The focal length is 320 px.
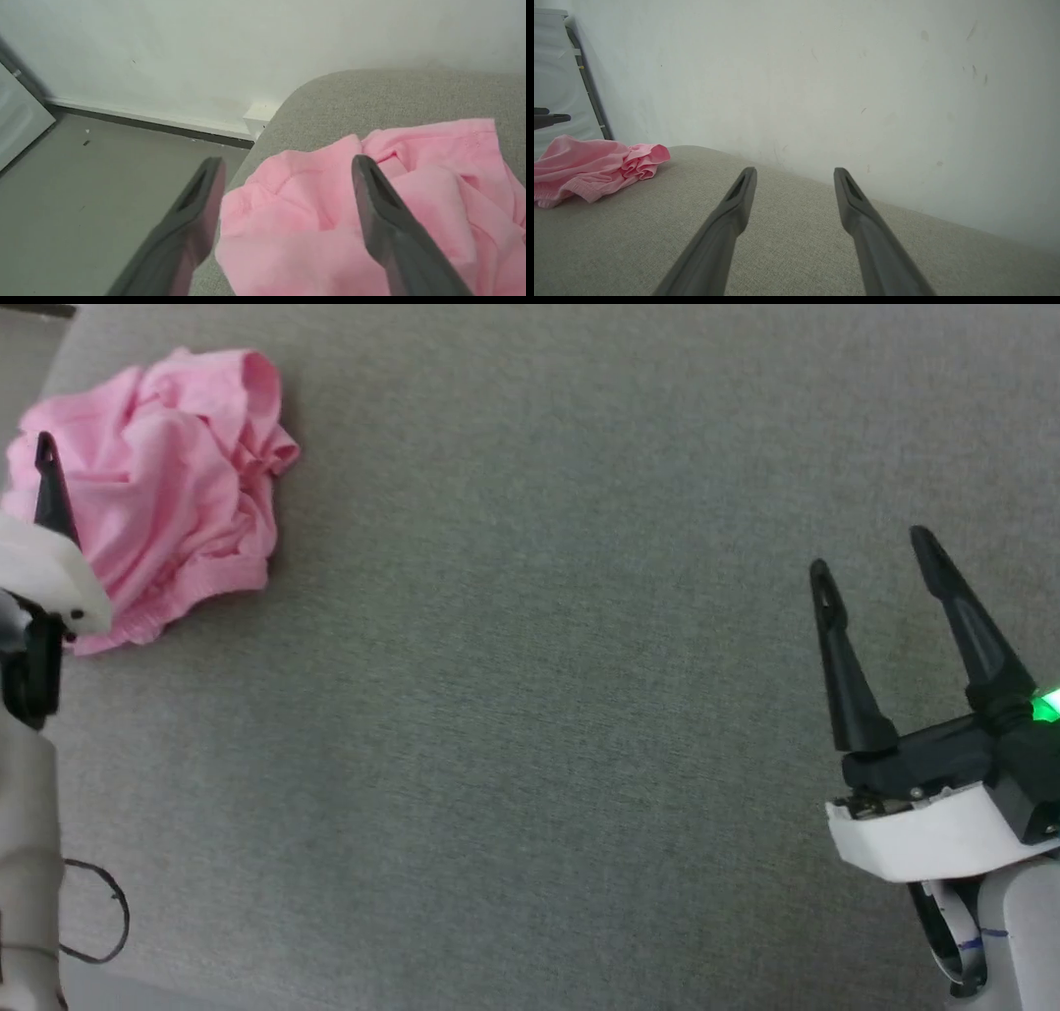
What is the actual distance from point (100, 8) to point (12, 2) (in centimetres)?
36.7

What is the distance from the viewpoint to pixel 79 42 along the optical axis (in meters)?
0.854

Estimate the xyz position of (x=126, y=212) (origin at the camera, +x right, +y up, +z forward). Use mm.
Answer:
(-352, -163, 889)

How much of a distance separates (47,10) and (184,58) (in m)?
0.402

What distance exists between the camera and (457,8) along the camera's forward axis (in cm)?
33.8

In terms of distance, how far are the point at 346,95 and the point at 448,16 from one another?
0.158 m

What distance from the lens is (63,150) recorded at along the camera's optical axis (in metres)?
1.197

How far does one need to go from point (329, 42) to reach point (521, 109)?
278mm

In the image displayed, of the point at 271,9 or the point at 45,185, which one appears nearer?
the point at 271,9

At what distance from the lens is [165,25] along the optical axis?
0.632 m

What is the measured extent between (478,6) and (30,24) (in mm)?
1069

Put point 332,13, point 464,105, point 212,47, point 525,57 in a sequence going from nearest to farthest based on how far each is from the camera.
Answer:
point 464,105
point 525,57
point 332,13
point 212,47

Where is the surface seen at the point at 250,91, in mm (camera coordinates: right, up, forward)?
(-28, 116, 670)

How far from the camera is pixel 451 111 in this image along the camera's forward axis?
28.5cm

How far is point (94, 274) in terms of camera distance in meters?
0.796

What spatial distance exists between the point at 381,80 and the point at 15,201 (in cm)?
117.5

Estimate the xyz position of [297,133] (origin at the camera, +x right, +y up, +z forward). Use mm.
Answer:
(36, 15, 347)

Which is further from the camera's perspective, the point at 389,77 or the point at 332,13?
the point at 332,13

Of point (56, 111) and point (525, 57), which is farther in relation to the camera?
point (56, 111)

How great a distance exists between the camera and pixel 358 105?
0.340 metres

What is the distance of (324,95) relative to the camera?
381 millimetres

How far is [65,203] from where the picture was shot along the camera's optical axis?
3.229ft

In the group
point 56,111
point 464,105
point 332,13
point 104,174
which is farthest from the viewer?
point 56,111
